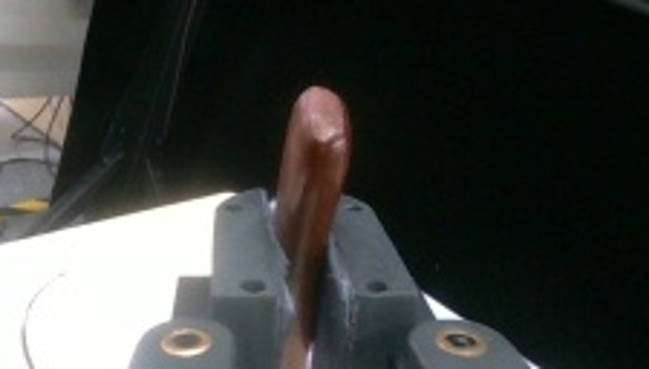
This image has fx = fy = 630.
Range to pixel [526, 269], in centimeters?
130 cm

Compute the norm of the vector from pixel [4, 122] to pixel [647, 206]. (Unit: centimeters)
184 cm

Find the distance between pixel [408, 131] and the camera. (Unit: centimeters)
136 cm

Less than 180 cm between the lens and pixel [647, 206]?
yes

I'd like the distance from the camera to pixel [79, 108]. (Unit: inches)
54 in

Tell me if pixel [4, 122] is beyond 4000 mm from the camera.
no

